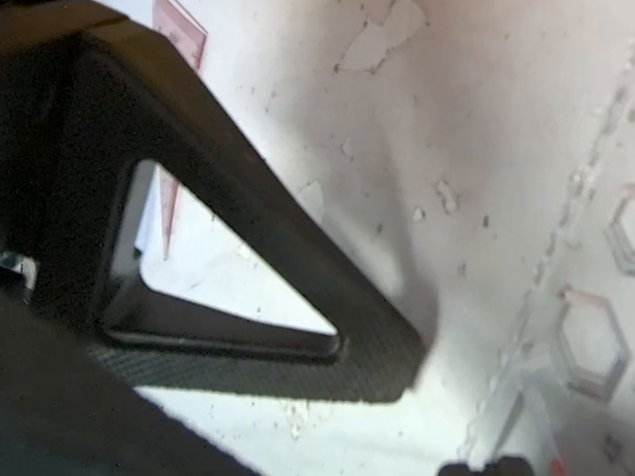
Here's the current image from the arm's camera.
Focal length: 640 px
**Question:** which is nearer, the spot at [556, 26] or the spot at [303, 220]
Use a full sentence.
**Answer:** Between the spot at [303, 220] and the spot at [556, 26], the nearer to the camera turns out to be the spot at [556, 26].

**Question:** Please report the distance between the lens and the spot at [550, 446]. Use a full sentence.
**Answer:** The camera is separated from the spot at [550, 446] by 0.097 meters.

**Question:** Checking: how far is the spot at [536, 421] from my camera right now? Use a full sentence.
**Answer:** The spot at [536, 421] sits 0.099 meters from the camera.

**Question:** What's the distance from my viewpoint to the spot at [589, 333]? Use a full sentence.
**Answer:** From where the picture was taken, the spot at [589, 333] is about 0.089 meters away.

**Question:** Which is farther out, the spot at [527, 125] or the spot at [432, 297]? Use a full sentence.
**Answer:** Checking the spot at [527, 125] against the spot at [432, 297], the farther from the camera turns out to be the spot at [432, 297].

